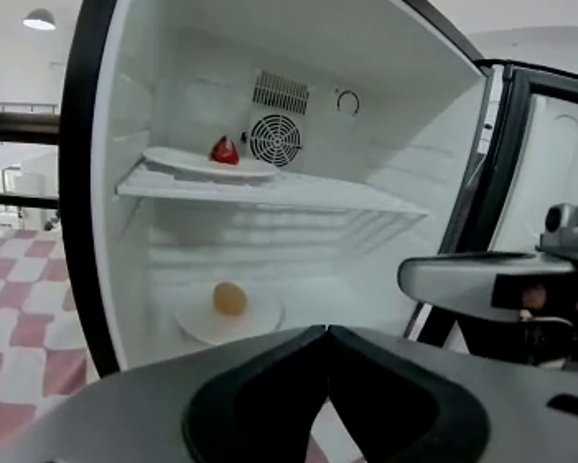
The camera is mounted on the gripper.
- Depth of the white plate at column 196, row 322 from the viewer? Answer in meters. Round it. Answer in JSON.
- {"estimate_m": 0.33}
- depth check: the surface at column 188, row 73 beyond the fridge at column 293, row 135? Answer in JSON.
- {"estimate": false}
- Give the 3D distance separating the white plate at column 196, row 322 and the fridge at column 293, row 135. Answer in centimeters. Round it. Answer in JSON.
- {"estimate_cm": 31}
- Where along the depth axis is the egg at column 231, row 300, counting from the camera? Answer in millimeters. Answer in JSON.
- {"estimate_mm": 357}
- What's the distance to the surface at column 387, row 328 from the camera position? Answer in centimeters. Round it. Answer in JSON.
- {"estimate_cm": 39}
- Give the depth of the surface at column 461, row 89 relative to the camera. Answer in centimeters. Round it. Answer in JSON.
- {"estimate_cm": 25}
